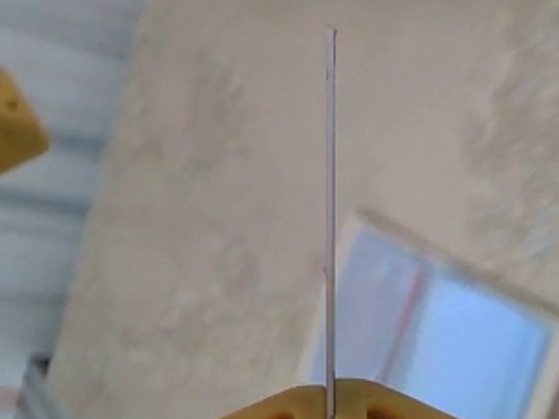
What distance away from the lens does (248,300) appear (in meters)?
0.506

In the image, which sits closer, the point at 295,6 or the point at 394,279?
the point at 394,279

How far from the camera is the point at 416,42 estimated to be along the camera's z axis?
1.330ft

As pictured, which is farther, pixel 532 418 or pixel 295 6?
pixel 295 6

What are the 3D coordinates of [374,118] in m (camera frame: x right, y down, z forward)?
(0.057, -0.055, 0.426)

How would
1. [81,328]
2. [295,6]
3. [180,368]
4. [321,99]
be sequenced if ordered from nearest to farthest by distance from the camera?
[321,99] → [295,6] → [180,368] → [81,328]

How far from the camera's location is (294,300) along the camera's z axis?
0.464 m

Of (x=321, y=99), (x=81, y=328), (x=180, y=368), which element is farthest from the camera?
(x=81, y=328)

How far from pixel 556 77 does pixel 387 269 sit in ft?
0.447

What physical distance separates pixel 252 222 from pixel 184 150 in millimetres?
131

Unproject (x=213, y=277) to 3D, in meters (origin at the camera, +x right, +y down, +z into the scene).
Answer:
(-0.048, 0.050, 0.550)

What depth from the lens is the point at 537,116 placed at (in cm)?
33.1

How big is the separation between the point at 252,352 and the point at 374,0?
24.5cm

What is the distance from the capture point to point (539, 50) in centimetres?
33.5

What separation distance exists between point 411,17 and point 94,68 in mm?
474

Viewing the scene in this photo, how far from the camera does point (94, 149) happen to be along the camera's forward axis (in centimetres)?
81.9

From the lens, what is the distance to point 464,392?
0.337 metres

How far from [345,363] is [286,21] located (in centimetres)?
25.2

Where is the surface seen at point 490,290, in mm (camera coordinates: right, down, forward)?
(101, 38, 341)

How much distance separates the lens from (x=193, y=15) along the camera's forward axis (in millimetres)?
648

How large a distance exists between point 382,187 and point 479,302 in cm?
10.0

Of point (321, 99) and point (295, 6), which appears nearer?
point (321, 99)

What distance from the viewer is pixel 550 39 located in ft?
1.085
